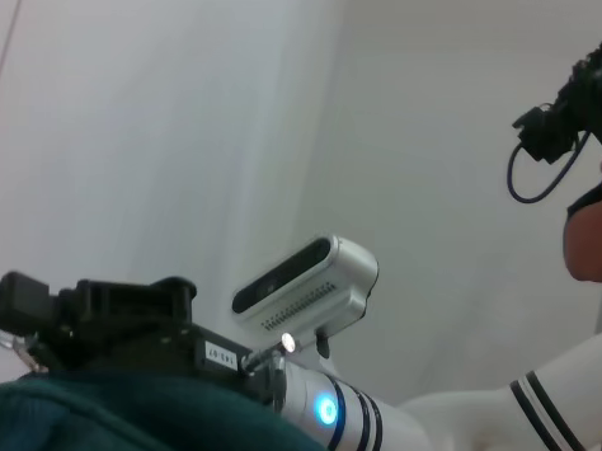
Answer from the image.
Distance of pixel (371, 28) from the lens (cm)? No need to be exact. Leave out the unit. 161
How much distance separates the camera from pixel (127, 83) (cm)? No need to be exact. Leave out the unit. 83
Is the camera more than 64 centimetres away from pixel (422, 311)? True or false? true
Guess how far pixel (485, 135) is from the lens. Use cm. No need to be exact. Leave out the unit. 155
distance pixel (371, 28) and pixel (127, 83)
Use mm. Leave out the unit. 882
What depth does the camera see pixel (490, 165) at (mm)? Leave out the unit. 1541
